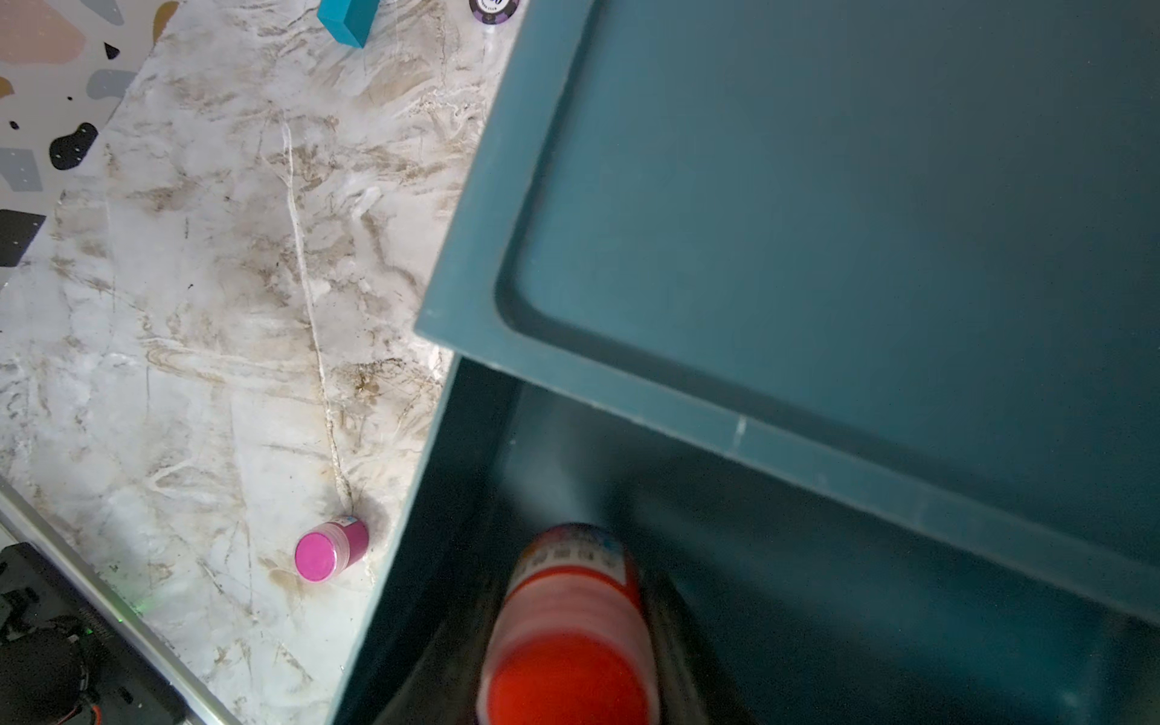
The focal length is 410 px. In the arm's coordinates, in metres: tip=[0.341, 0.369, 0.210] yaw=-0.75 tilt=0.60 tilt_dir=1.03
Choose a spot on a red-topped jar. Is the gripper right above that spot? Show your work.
Red-topped jar: pixel (565, 678)
Spot straight below the gripper: (574, 592)
Gap right in the picture ≈ 0.003 m
Gap up in the picture ≈ -0.002 m
Picture right, in the arm's axes = (cos(yaw), sin(yaw)) = (cos(-0.75), sin(-0.75)) = (0.732, -0.682)
Picture up, in the arm's axes = (-sin(yaw), cos(yaw)) = (0.682, 0.732)
Move = gap right * picture right + gap up * picture up = 0.003 * (0.732, -0.682) + (-0.002) * (0.682, 0.732) = (0.001, -0.004) m
Goal = tip + move = (0.341, 0.369) + (0.001, -0.004) = (0.342, 0.365) m
Length of the move = sqrt(0.001^2 + (-0.004)^2) = 0.004 m
Lined up (within 0.02 m)? 0.004 < 0.02, so yes
